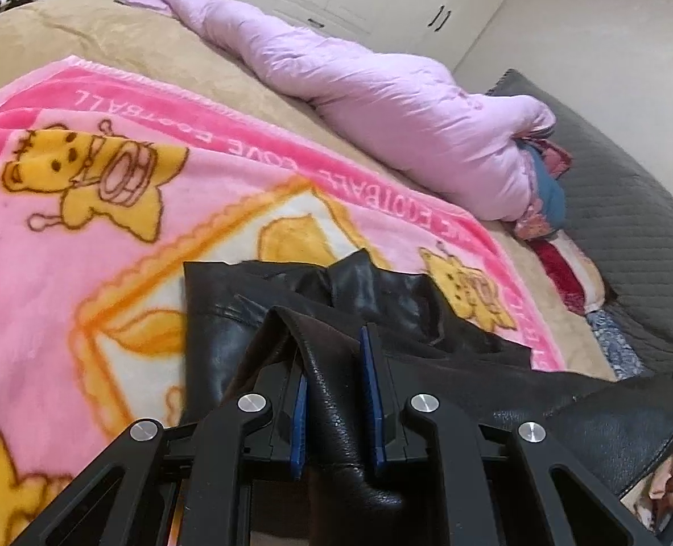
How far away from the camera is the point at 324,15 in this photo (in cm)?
196.3

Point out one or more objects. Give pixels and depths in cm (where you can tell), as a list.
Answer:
- rolled lilac duvet [382,101]: 73.2 cm
- tan bed sheet [120,33]: 62.3 cm
- black leather garment [280,311]
- grey headboard [655,226]
- pink cartoon blanket [24,243]

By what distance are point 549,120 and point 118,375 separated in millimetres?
1361

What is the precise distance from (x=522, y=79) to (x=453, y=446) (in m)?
2.34

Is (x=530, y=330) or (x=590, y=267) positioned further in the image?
(x=590, y=267)

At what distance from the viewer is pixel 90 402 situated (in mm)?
182

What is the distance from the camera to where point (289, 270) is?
1.130ft

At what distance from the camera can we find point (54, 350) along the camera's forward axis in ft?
0.61

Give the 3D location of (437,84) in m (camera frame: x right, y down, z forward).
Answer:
(0.253, -0.464, 0.754)

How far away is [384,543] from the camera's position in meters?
0.07

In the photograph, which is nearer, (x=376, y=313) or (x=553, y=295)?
(x=376, y=313)

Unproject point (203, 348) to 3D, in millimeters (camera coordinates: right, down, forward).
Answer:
(-93, 54, 229)

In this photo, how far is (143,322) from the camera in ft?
0.82

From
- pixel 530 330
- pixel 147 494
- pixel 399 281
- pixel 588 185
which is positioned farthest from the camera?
pixel 588 185

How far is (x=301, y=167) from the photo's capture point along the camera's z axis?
55.2 centimetres

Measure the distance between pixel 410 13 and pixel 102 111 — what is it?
8.301 feet

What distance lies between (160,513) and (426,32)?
292.8 cm

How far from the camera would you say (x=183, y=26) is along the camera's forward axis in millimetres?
904
